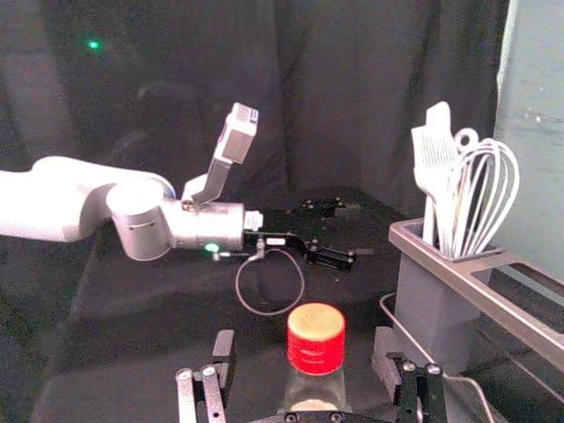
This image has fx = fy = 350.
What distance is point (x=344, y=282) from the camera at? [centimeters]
50.1 cm

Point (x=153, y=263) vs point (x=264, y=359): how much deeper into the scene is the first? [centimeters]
18.7 cm

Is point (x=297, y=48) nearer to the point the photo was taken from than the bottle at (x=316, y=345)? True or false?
False

